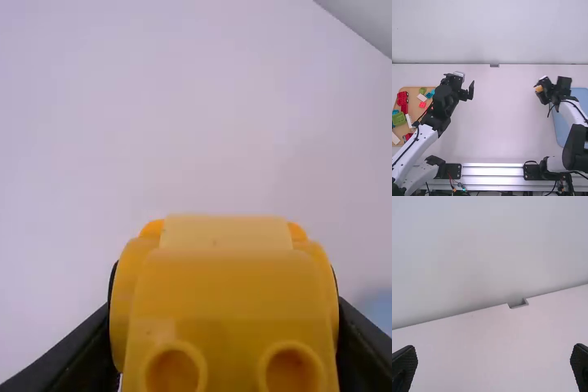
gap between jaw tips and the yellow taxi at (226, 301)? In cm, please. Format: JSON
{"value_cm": 3.2}
